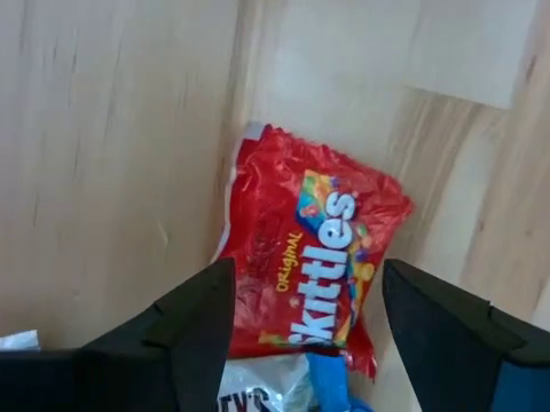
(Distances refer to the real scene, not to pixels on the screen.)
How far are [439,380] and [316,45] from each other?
99mm

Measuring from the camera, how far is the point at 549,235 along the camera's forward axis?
15.0 cm

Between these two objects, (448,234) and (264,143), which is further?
(448,234)

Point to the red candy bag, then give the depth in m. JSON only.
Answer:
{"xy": [311, 272], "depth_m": 0.116}

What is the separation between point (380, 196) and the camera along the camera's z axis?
0.407 feet

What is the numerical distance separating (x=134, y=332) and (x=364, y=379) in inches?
4.51

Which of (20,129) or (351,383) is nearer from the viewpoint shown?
(20,129)

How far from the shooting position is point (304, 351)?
123 mm

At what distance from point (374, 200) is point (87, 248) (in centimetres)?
9.4

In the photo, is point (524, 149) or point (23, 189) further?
point (524, 149)

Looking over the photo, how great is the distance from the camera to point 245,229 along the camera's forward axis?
116 millimetres

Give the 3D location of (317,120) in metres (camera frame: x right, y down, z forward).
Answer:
(0.014, -0.028, 0.123)

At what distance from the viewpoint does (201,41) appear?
0.112 m

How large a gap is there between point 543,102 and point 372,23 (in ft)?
0.241

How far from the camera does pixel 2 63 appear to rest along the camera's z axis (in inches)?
4.09

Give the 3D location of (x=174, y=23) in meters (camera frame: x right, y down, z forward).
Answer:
(-0.030, -0.054, 0.110)

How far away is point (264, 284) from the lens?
0.389 ft

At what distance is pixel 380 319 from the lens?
143 millimetres
